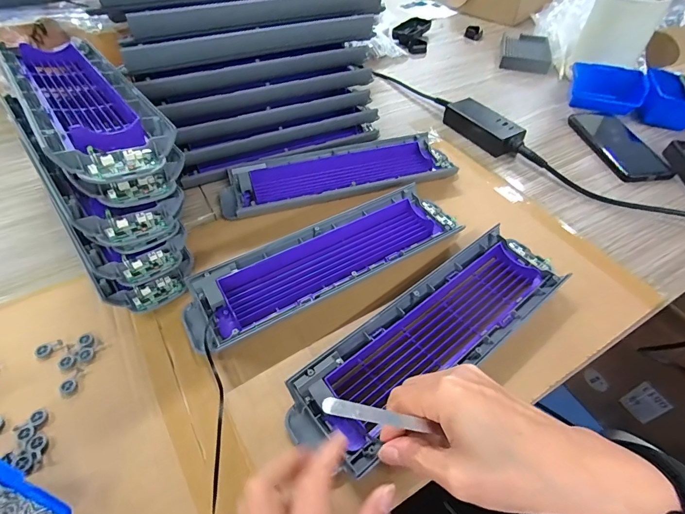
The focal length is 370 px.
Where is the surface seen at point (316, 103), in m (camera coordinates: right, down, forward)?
(-0.033, -0.198, 0.483)

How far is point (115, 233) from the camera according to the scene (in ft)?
0.973

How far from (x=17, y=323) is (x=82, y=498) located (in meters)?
0.177

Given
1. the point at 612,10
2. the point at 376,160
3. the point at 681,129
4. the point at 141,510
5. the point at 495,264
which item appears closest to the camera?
the point at 141,510

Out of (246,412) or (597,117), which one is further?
(597,117)

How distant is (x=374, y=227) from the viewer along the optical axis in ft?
1.338

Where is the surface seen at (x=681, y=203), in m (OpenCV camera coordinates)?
(0.455, -0.072, 0.502)

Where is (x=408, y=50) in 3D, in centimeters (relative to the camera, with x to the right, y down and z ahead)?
(14.0, -43.7, 79.2)

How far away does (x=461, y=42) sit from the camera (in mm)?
866

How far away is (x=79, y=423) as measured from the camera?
0.291 m

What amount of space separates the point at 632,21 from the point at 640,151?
255 mm

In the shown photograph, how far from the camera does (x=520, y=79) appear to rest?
28.80 inches

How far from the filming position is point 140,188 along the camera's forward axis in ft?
0.997

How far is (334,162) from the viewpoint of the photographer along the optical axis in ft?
1.584

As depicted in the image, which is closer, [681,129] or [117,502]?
[117,502]

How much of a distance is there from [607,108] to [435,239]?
52.4cm

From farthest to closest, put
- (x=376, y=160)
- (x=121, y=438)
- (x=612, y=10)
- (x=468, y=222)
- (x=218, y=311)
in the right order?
(x=612, y=10)
(x=376, y=160)
(x=468, y=222)
(x=218, y=311)
(x=121, y=438)

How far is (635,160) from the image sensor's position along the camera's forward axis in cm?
58.8

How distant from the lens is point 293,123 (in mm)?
486

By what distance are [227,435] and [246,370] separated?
52mm

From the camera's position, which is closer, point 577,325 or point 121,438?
point 121,438

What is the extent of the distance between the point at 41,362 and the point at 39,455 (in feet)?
0.269

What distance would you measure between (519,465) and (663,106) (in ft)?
2.263
